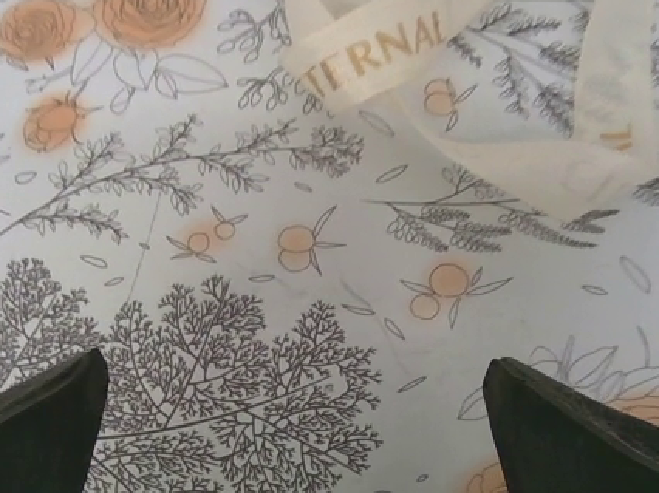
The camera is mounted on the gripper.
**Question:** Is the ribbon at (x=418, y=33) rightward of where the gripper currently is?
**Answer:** Yes.

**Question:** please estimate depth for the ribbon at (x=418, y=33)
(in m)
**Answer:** 0.174

